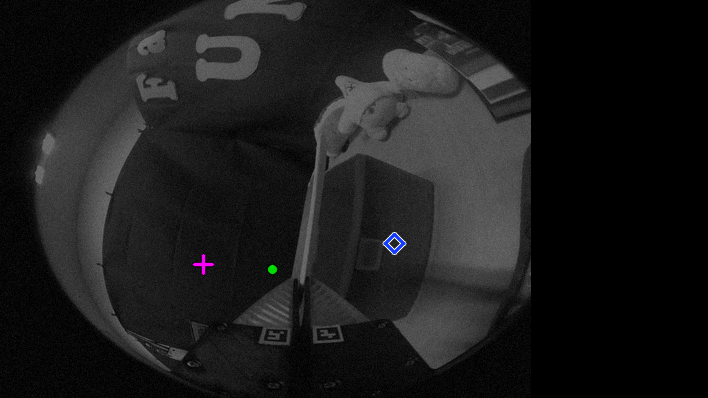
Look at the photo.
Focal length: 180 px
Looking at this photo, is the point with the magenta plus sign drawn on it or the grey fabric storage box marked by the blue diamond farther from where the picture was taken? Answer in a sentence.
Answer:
In this photo, of the point with the magenta plus sign drawn on it and the grey fabric storage box marked by the blue diamond, the more distant one is the point with the magenta plus sign drawn on it.
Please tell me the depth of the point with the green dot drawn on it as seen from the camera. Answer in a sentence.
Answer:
Along the camera's viewing axis, the point with the green dot drawn on it is 88.2 centimetres out.
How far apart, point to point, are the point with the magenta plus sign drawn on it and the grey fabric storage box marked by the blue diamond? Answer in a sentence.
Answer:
As the crow flies, the point with the magenta plus sign drawn on it to the grey fabric storage box marked by the blue diamond is 94.7 centimetres.
